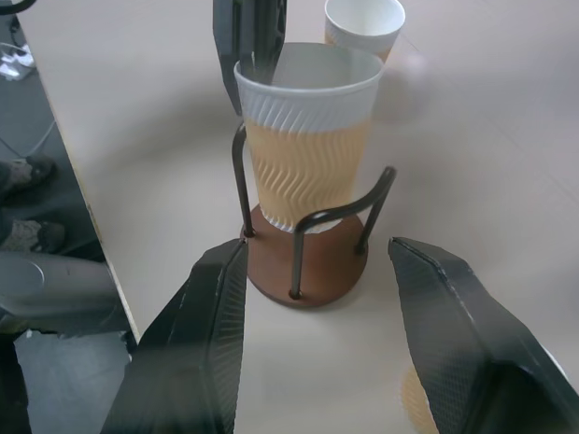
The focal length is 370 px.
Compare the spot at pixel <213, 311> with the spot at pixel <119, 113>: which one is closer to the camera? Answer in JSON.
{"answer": "spot at pixel <213, 311>"}

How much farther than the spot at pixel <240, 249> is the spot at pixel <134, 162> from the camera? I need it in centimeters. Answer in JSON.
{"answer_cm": 25.0}

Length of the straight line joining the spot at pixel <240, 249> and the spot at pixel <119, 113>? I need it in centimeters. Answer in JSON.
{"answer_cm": 33.9}

